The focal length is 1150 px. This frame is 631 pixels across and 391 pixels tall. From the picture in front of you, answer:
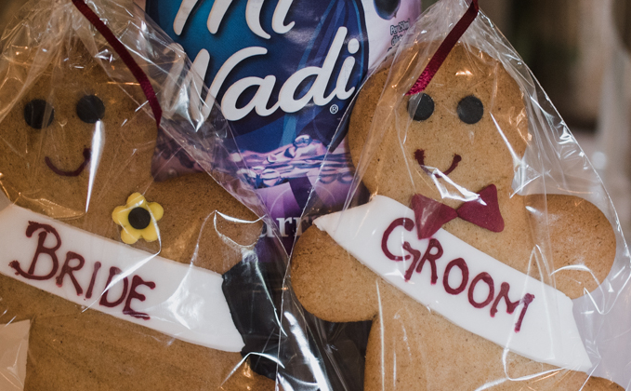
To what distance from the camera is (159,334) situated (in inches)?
18.2

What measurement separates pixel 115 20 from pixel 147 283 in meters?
0.11

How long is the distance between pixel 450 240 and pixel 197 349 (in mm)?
109

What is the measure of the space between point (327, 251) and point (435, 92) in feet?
0.25

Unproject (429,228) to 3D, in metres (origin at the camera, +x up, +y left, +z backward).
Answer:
(-0.01, -0.04, -0.46)

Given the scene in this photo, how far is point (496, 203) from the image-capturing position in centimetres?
46

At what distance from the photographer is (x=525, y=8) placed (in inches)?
34.7

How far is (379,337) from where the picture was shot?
46 cm

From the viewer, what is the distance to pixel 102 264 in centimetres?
45

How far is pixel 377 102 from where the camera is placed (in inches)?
18.2

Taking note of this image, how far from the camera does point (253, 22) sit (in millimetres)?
454

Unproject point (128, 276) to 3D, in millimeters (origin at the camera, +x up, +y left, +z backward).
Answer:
(-32, 74, -454)

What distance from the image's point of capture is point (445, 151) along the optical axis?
0.46 metres

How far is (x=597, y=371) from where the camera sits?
0.48 metres

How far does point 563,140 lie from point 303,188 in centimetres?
11

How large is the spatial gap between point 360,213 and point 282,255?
0.04 metres

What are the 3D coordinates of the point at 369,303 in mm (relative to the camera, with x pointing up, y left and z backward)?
(-42, -21, -460)

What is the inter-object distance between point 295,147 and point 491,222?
0.08m
